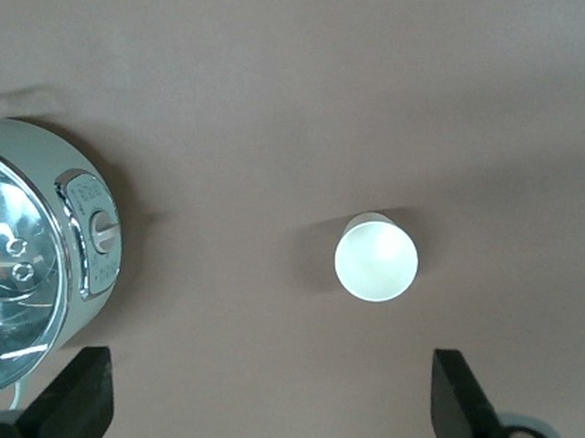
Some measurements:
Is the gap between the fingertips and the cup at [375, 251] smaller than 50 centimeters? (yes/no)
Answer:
Yes
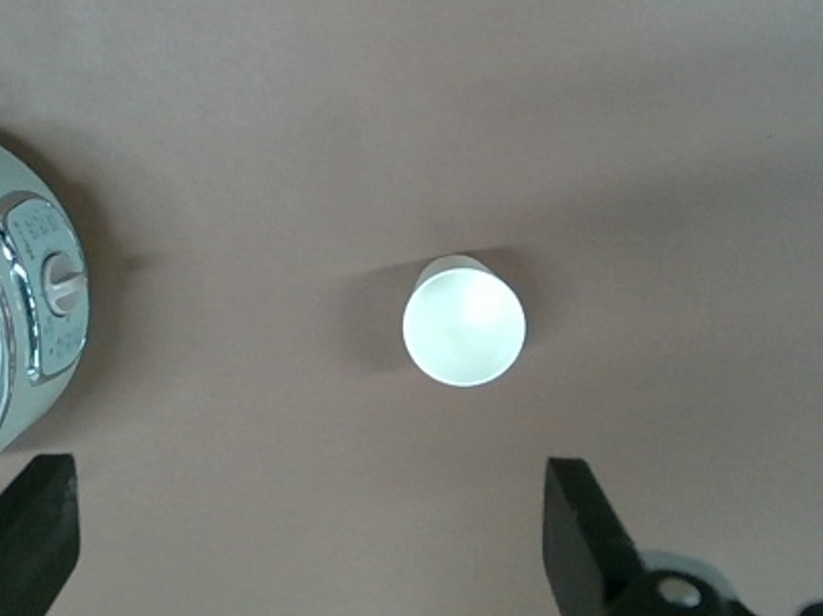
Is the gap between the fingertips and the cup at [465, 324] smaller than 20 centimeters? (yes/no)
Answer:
No
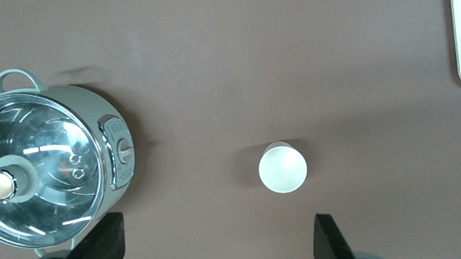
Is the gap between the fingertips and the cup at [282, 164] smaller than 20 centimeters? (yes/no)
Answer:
No
